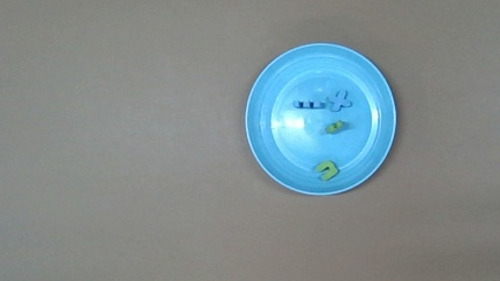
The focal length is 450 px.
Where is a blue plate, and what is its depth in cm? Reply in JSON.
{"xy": [322, 106], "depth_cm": 61.5}
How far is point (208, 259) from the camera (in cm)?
65.3
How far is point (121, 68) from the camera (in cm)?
64.0
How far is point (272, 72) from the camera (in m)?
0.61
